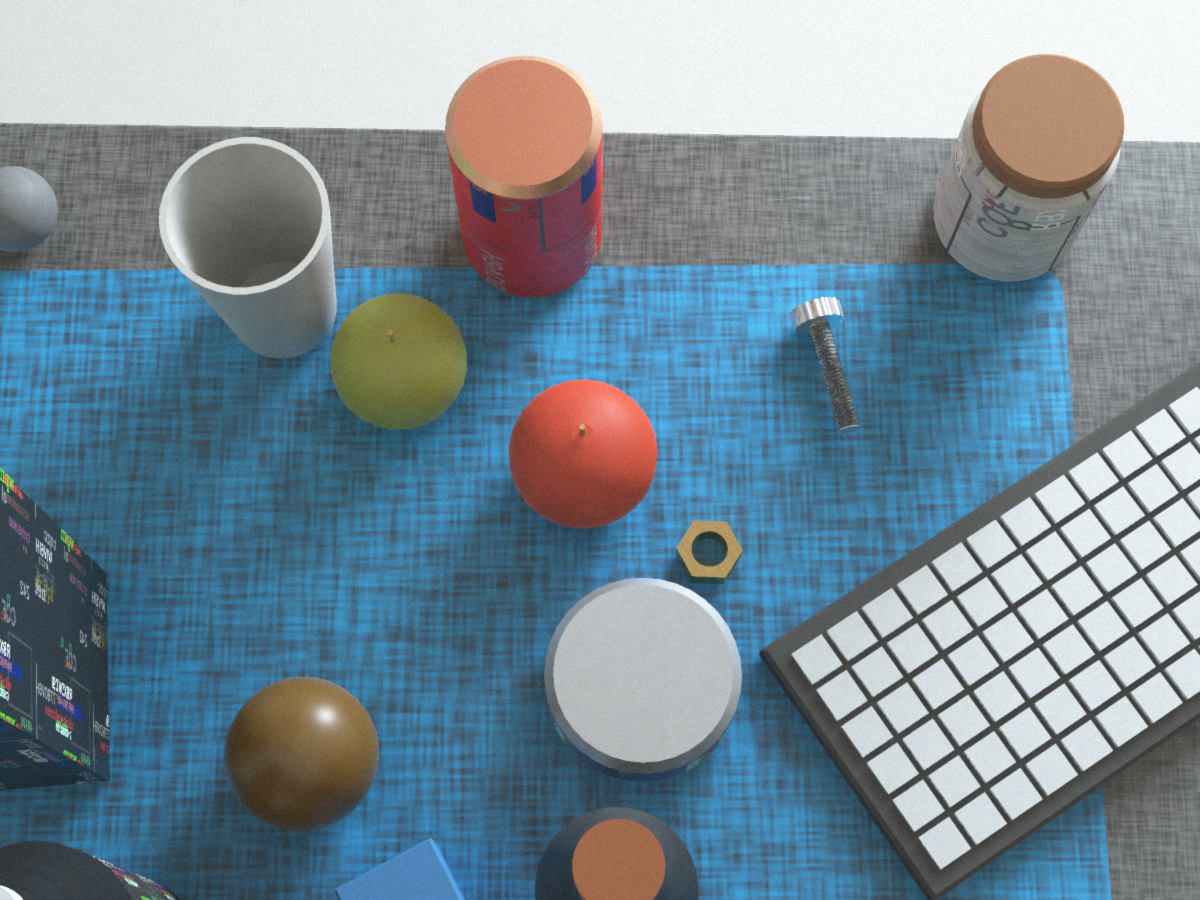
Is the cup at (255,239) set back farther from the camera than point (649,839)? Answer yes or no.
Yes
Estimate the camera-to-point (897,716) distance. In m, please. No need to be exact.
0.88
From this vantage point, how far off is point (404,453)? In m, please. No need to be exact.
0.94
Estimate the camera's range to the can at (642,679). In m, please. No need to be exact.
0.87
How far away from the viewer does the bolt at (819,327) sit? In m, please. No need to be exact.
0.94
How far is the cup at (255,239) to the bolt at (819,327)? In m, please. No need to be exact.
0.26
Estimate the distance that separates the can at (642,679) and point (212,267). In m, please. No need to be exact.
0.27
